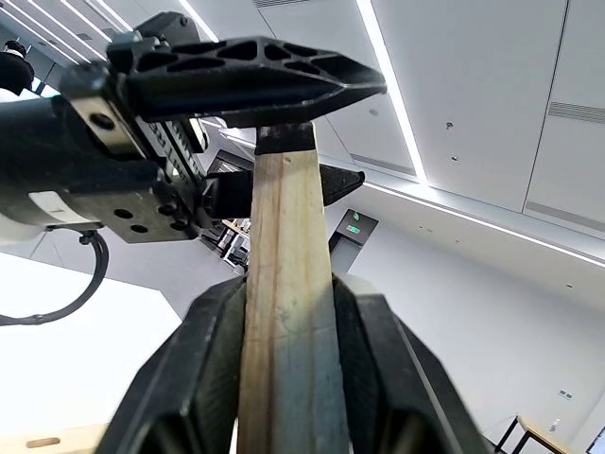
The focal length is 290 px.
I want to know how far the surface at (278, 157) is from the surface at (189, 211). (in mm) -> 56 millimeters.
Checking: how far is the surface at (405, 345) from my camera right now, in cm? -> 6.1 centimeters.
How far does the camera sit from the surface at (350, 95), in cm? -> 10.3 centimeters.
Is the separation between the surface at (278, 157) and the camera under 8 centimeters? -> No.
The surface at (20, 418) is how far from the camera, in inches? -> 12.7 inches.
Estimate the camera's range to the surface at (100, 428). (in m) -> 0.365 meters.
